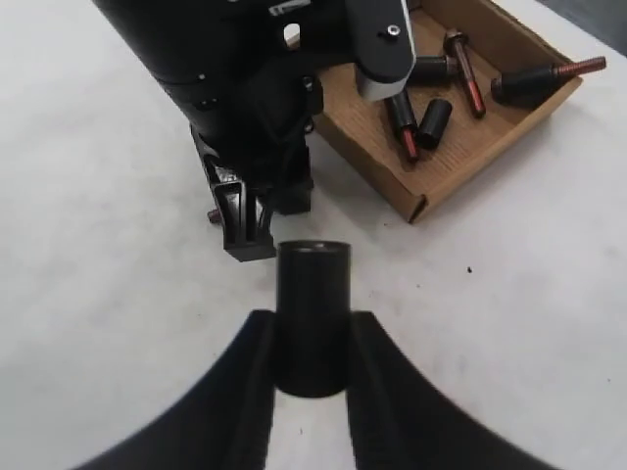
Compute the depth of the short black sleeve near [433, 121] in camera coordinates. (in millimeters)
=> 335 millimeters
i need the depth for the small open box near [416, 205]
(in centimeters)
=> 30 centimeters
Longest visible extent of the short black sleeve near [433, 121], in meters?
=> 0.04 meters
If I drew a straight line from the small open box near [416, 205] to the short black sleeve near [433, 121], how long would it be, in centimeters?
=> 7 centimeters
